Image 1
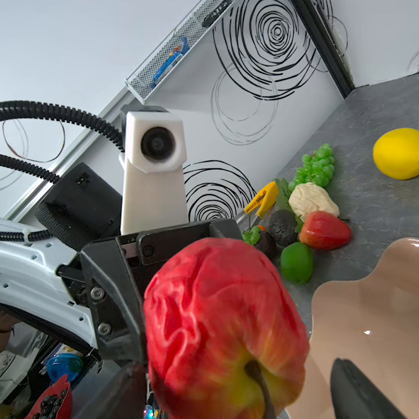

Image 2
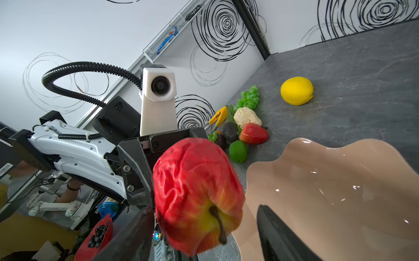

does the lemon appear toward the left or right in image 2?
right

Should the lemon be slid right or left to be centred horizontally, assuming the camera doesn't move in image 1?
left

